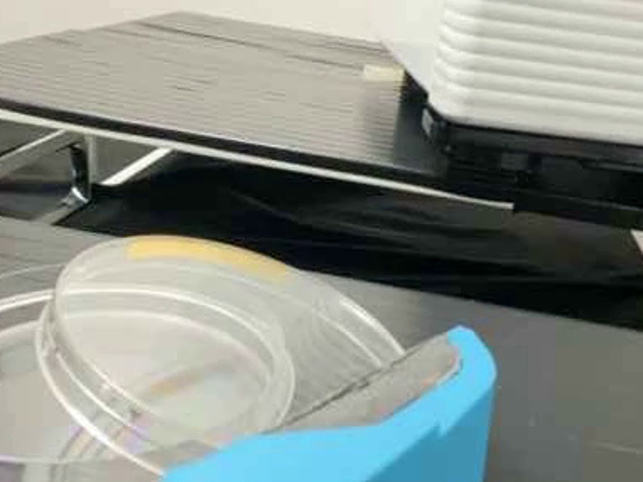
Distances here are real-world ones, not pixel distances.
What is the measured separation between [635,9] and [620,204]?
0.419 ft

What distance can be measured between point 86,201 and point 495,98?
608 mm

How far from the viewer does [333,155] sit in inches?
17.73

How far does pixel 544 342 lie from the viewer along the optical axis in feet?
0.78

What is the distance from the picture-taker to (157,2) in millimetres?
1310

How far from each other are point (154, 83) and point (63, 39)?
0.629 feet

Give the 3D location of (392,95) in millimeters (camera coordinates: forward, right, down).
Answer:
(705, 66, -135)

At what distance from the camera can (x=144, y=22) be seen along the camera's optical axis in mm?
984

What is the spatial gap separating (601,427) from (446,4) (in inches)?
8.93

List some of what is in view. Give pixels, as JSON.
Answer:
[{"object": "clear lid", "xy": [172, 341]}]

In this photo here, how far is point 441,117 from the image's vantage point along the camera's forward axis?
1.292 ft

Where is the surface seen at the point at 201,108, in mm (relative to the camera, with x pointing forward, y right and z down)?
(536, -83, -92)

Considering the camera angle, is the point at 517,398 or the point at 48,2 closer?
the point at 517,398

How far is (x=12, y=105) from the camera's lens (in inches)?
18.85

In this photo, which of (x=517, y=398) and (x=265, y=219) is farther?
(x=265, y=219)

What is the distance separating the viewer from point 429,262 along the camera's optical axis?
862 millimetres

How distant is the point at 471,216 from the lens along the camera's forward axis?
1.01 meters

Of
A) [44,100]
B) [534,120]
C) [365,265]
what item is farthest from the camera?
[365,265]
